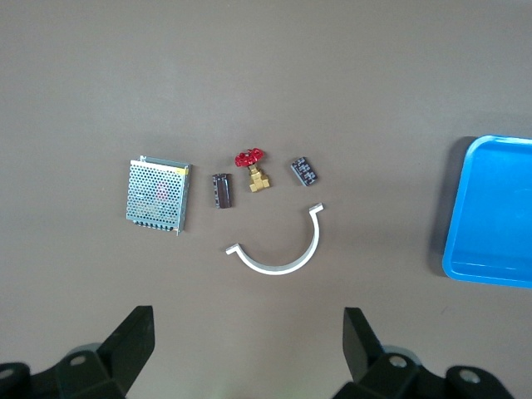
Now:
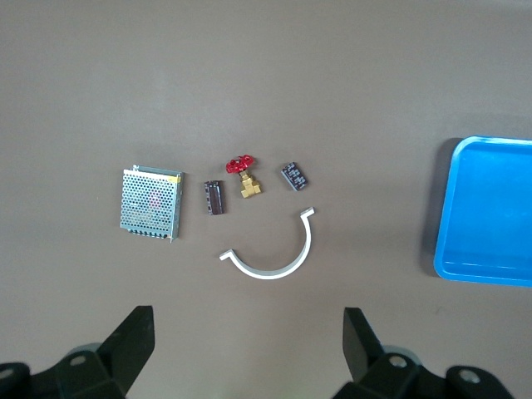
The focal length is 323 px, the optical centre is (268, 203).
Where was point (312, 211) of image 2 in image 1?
[321, 207]
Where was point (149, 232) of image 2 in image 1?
[155, 224]
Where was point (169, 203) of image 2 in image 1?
[177, 195]
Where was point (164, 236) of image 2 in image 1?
[170, 229]
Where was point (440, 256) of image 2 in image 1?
[448, 256]
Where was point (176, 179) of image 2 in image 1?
[184, 171]
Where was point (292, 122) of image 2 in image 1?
[303, 116]
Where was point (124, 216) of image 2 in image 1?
[130, 207]
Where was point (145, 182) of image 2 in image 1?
[152, 173]
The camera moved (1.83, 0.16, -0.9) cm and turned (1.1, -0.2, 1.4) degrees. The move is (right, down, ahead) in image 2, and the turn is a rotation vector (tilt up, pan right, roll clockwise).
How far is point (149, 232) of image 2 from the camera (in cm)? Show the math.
Match in image 1: (155, 224)
Lens distortion: small
With the camera's turn undone = (155, 224) rotated by (-1.1, 0.2, -1.4) degrees = (157, 233)
Parallax in x = 157 - 149 = 8 px, too small to triangulate
Depth by eye ≈ 60.6 cm
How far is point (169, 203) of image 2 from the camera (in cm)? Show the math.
Match in image 1: (177, 195)
Lens distortion: small
With the camera's turn undone = (177, 195) rotated by (-1.1, 0.2, -1.4) degrees = (178, 203)
Parallax in x = 178 - 169 = 9 px, too small to triangulate
Depth by eye ≈ 58.8 cm
